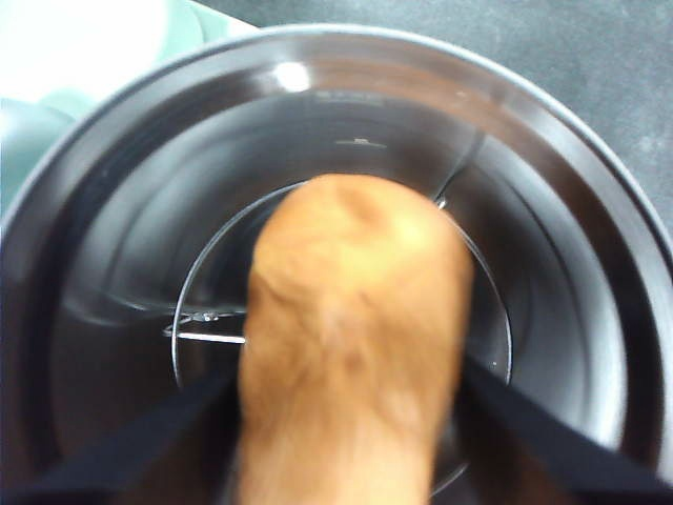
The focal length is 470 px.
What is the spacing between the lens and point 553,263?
114 mm

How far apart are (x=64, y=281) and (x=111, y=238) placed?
14 millimetres

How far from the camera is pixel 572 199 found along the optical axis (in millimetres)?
107

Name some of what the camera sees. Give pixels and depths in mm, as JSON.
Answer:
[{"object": "small steamer", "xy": [589, 264], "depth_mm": 107}, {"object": "potato", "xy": [352, 337], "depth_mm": 86}]

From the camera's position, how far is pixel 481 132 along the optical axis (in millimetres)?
114

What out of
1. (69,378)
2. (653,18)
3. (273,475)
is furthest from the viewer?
(653,18)

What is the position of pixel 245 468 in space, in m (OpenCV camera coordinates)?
(-0.018, 0.039, 0.086)

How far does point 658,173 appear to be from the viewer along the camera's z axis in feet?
0.753

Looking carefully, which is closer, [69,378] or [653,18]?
[69,378]

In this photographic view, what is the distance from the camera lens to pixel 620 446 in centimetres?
10.0

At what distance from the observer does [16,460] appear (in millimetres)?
101

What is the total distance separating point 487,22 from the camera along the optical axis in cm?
23.4

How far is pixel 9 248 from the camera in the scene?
3.81 inches

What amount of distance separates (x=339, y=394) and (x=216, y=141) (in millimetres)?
71

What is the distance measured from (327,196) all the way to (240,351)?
0.061m

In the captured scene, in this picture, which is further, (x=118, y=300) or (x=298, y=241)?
(x=118, y=300)

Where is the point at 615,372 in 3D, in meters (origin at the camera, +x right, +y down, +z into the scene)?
(0.059, 0.027, 0.104)

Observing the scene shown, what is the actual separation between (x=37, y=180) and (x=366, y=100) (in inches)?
2.95
